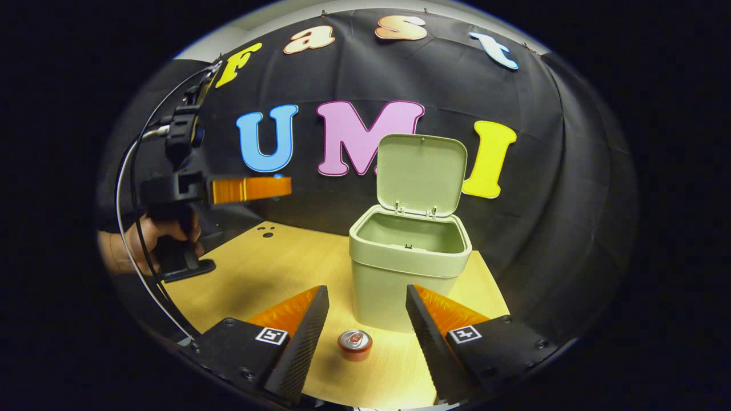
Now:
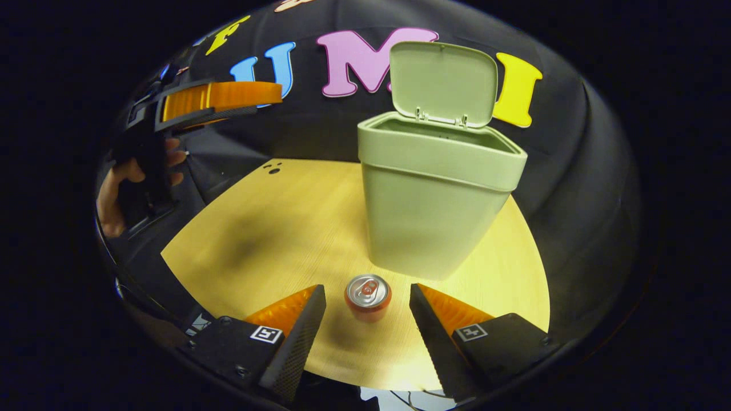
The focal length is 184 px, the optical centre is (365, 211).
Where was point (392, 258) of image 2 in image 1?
[374, 318]
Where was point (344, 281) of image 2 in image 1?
[335, 333]
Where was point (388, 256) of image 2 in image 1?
[370, 316]
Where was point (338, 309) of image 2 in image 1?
[330, 353]
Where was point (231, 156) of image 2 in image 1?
[228, 210]
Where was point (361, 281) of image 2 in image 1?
[349, 333]
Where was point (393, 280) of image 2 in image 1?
[374, 333]
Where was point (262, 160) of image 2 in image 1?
[255, 220]
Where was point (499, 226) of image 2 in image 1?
[468, 287]
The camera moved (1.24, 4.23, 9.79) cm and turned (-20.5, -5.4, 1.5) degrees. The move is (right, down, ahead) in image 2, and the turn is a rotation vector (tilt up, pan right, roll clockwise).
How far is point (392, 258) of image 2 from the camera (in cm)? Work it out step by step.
In image 1: (374, 318)
Lens distortion: too large to triangulate
Depth by eye ~ 30.0 cm
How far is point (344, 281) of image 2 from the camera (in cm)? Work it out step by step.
In image 1: (335, 333)
Lens distortion: too large to triangulate
Depth by eye ~ 31.7 cm
